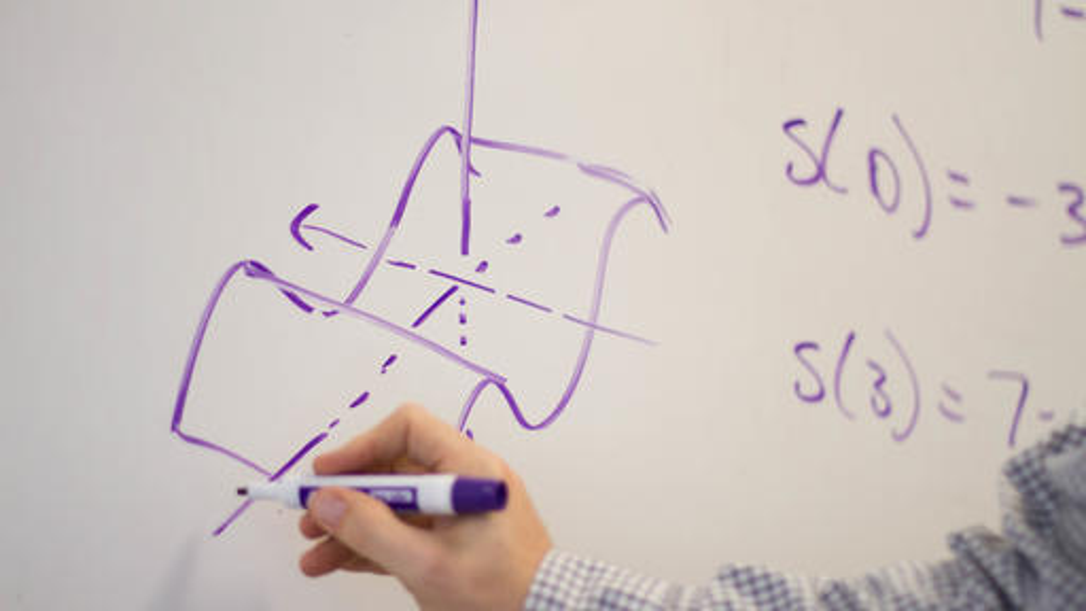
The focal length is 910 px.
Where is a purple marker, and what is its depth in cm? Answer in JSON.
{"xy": [393, 491], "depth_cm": 42.0}
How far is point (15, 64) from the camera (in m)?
0.489
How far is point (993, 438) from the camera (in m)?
0.477
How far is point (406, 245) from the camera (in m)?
0.486
